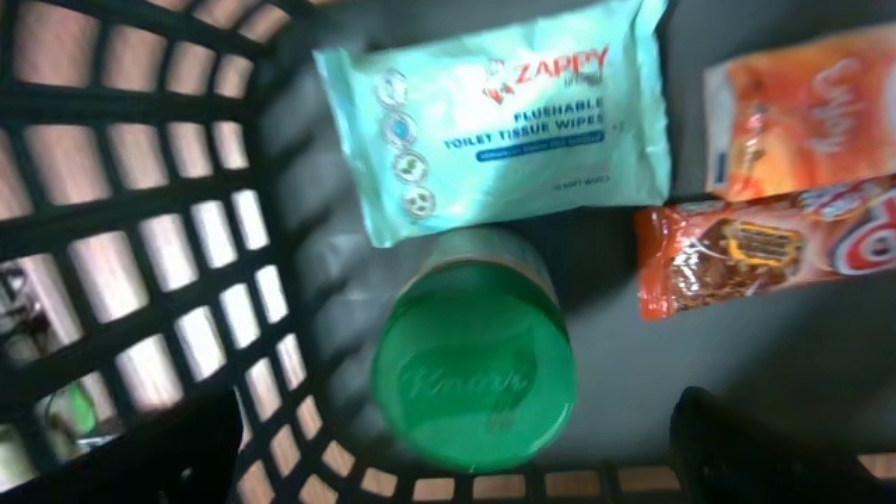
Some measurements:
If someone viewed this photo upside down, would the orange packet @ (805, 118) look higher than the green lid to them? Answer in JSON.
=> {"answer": "no"}
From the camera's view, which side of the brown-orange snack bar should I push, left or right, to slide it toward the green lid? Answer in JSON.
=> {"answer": "right"}
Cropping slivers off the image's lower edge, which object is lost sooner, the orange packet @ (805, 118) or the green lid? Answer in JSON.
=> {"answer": "the green lid"}
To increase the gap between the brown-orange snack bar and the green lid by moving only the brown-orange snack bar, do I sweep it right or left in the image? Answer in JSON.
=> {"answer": "right"}
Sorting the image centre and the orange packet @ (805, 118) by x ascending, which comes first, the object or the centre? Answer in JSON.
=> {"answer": "the centre"}
